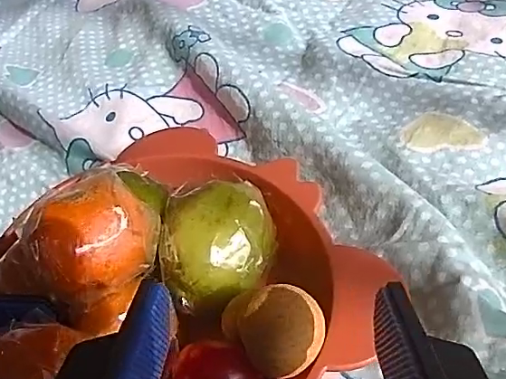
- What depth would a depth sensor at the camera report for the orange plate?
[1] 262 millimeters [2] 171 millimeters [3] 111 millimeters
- [2] 171 millimeters
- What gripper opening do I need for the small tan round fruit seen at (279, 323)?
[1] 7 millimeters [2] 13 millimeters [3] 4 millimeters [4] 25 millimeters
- [4] 25 millimeters
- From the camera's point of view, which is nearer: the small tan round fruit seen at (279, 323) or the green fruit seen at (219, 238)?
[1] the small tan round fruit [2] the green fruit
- [1] the small tan round fruit
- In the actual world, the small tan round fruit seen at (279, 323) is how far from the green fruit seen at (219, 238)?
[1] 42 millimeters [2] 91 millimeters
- [1] 42 millimeters
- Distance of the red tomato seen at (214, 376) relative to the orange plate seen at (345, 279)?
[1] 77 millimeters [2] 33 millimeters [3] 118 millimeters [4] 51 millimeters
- [4] 51 millimeters
